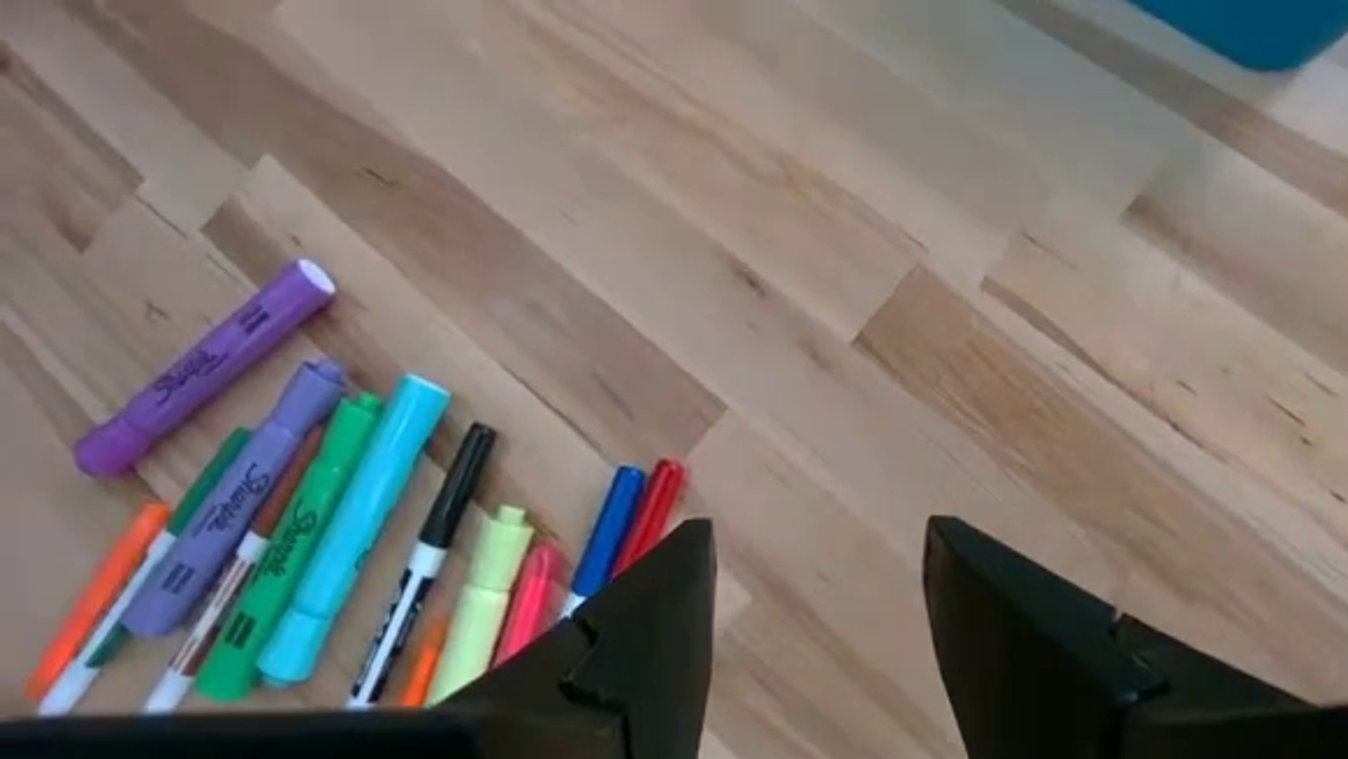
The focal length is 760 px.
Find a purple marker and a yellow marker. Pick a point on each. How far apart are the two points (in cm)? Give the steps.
Purple marker: at (265, 321), depth ≈ 29.4 cm
Yellow marker: at (481, 604), depth ≈ 26.3 cm
Difference across the image ≈ 14.2 cm
Depth difference = 29.4 - 26.3 = 3.1 cm
Total distance = √(difference across the image² + depth difference²) = √(14.2² + 3.1²) = 14.5 cm
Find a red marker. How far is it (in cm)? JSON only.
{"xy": [667, 479], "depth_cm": 26.6}
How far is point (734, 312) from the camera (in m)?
0.28
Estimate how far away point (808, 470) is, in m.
0.27
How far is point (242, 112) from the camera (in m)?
0.33
